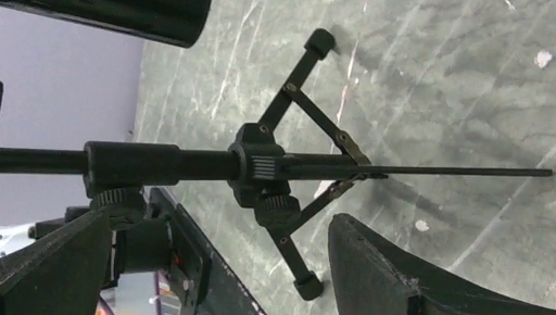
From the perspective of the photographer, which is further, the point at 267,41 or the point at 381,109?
the point at 267,41

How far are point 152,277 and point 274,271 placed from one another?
1.049 feet

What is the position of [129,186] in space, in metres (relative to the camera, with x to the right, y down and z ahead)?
(-0.061, 0.012, 0.189)

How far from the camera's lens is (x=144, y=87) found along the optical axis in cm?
70.0

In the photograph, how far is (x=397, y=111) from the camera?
0.263 meters

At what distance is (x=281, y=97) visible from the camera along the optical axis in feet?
0.869

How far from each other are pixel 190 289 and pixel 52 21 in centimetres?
44.8

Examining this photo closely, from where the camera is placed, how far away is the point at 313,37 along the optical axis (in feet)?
1.032

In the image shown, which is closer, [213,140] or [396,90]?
[396,90]

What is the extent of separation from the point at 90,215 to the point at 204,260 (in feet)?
1.121

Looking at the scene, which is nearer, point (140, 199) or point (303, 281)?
point (140, 199)

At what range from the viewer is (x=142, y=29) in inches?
6.80

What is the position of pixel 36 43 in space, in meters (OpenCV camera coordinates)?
(-0.354, -0.166, 0.660)

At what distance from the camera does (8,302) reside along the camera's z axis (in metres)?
0.080

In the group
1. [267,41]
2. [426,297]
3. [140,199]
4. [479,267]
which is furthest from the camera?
[267,41]

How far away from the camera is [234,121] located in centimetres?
43.7

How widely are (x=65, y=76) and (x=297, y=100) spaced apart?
55.1cm

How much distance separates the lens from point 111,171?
18.4 centimetres

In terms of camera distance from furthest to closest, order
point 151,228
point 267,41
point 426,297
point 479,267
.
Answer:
point 151,228 > point 267,41 > point 479,267 > point 426,297

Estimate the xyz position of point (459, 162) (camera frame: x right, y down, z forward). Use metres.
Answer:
(0.084, 0.002, 0.228)

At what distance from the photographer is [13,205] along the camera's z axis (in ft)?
2.344

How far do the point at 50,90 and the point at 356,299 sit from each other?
69.1cm

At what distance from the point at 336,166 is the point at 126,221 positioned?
0.337ft
